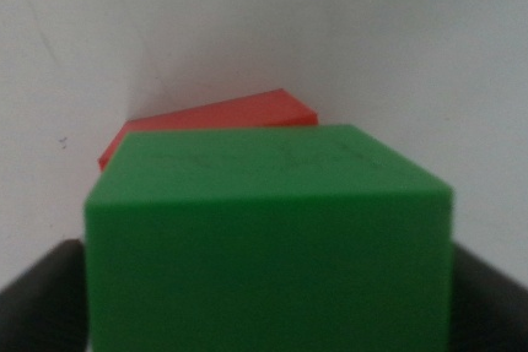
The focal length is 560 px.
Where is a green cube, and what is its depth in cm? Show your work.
Location: (268, 242)
Edge pixels: (85, 238), (450, 238)
Size in the image = 450 - 85 = 365 px
Real size ≈ 6.3 cm
Distance from the camera = focal length · real size / size in the image = 560 · 6.3 / 365 = 9.7 cm
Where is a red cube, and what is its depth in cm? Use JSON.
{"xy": [206, 115], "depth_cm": 16.5}
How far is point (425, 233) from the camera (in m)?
0.098
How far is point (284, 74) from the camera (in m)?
0.174
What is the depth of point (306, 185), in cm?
9.9
